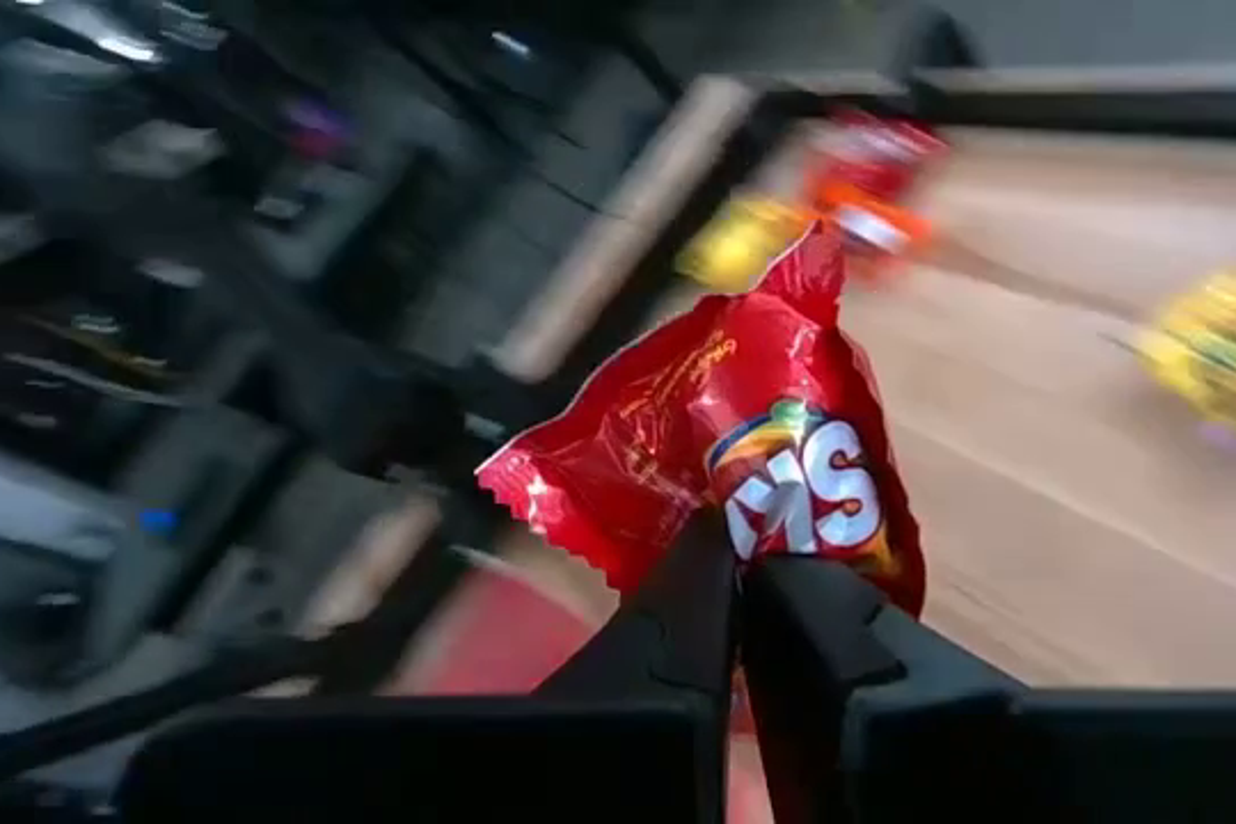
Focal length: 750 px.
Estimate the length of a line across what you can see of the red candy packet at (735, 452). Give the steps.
Actual span ~ 6.1 cm
Edges: (513, 511), (882, 414)
Apparent span = sqrt((882 - 513)**2 + (511 - 414)**2) = 382 px
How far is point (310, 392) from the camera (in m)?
0.49
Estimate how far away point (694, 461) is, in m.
0.11
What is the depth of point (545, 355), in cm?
63.3
